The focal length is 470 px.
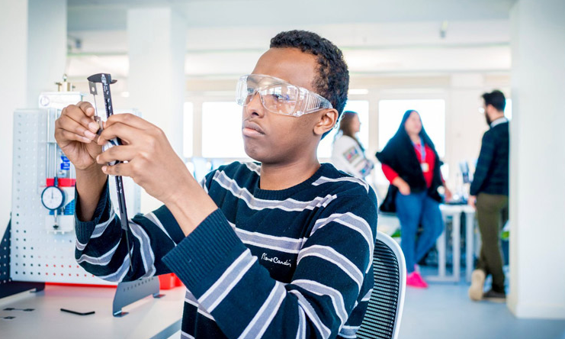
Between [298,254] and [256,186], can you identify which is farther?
[256,186]

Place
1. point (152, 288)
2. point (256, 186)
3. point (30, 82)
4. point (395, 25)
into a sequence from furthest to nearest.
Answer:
point (395, 25)
point (30, 82)
point (152, 288)
point (256, 186)

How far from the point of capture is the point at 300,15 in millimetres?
4502

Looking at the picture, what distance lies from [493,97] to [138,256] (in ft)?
12.3

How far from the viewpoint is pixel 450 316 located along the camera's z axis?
3568mm

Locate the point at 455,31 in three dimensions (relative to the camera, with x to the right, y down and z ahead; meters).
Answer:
(2.06, -1.64, 5.65)

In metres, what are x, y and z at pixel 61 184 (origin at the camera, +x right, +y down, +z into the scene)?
(-0.69, 0.05, 1.47)

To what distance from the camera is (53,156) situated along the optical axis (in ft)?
4.97

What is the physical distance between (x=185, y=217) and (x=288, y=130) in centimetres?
38

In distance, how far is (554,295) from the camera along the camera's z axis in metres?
3.65

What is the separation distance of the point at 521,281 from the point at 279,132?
134 inches

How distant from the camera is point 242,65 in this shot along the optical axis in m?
7.84

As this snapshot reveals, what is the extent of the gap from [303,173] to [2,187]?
7.40ft

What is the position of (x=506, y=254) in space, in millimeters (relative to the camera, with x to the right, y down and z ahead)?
(2331, 884, 4935)

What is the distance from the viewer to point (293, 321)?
688 millimetres

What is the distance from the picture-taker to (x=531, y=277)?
3.67 meters

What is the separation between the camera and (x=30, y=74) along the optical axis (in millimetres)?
2913

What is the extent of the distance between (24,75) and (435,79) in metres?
7.04

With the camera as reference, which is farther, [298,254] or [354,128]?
[354,128]

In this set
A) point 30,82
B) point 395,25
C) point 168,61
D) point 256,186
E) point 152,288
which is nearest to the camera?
point 256,186

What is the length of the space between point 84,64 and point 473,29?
589 cm

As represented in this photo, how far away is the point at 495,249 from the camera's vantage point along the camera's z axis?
13.1 ft

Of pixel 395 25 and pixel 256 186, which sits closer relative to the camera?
pixel 256 186
